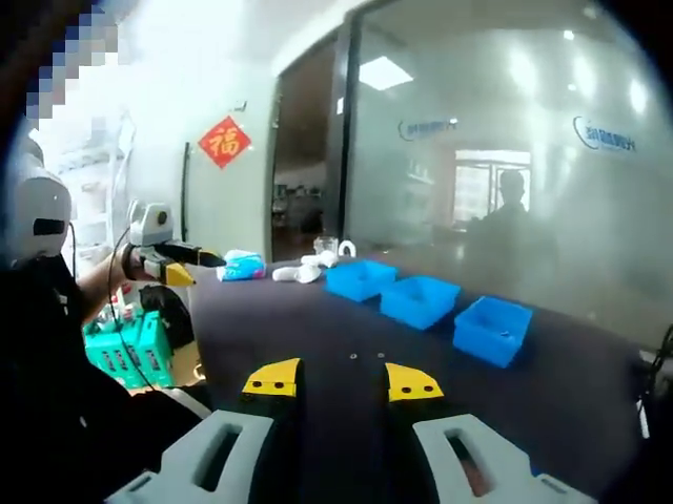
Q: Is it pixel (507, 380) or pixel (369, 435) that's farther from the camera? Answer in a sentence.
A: Pixel (507, 380) sits farther back.
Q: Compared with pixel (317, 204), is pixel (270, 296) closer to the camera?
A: Yep.
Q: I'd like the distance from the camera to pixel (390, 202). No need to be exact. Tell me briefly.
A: Depth: 833 mm.
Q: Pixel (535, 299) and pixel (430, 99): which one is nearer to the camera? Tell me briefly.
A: Should be pixel (535, 299).
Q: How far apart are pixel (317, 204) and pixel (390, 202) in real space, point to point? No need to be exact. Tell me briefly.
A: Around 625 mm.
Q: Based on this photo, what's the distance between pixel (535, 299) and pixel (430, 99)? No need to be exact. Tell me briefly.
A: Roughly 749 mm in a straight line.
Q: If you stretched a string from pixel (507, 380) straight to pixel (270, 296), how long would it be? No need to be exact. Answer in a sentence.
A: It's about 497 mm.
